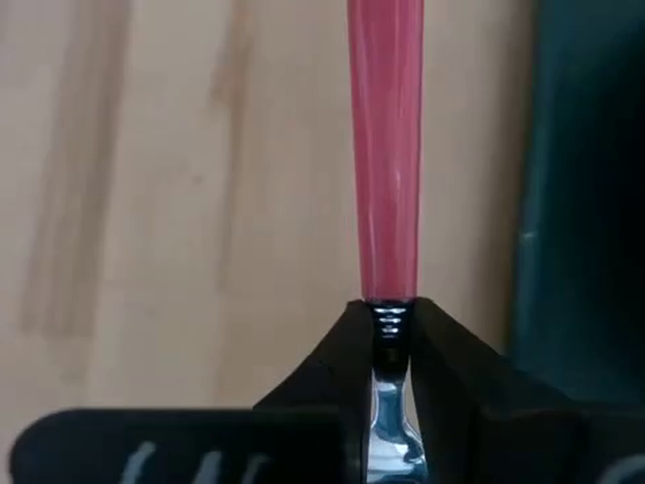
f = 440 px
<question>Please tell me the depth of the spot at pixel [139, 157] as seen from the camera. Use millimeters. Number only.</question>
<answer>171</answer>
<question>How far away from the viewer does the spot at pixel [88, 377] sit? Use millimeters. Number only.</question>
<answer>163</answer>
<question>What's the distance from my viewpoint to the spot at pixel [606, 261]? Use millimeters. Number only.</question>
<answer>173</answer>
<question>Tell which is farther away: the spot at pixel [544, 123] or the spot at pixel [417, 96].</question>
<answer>spot at pixel [544, 123]</answer>
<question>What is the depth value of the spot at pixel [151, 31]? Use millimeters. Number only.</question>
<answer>176</answer>
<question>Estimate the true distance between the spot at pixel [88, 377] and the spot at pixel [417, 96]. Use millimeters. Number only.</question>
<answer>151</answer>
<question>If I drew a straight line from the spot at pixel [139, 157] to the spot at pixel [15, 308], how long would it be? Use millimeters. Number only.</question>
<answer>72</answer>
